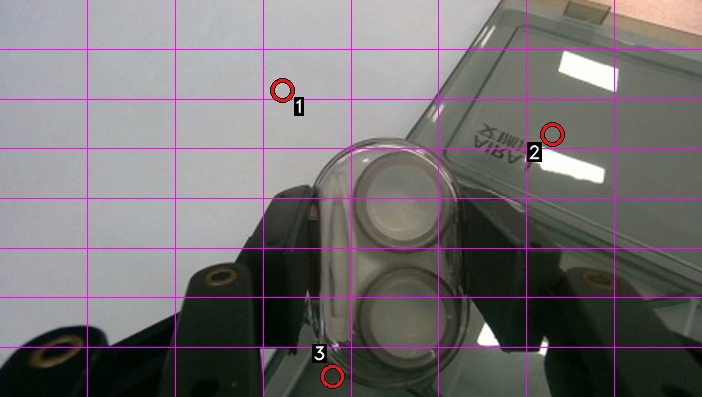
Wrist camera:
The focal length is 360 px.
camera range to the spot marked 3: 14.3 centimeters
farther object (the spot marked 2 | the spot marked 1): the spot marked 1
